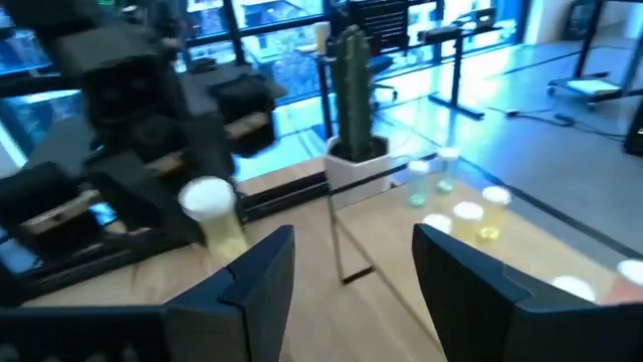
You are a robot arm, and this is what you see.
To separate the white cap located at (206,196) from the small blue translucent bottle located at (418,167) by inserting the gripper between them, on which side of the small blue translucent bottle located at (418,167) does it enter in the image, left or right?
left
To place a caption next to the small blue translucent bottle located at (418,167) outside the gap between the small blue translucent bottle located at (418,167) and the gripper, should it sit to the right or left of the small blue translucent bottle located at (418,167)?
right
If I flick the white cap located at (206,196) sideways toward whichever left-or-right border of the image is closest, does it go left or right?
left
